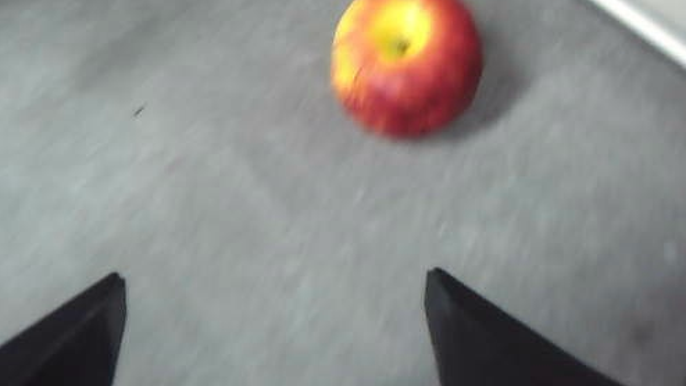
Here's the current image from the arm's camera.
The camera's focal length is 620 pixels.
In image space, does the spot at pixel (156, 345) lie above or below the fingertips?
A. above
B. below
B
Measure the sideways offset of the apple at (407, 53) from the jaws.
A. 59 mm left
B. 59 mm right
B
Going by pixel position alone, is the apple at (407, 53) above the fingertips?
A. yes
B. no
A
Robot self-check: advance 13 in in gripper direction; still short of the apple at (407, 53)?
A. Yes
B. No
B
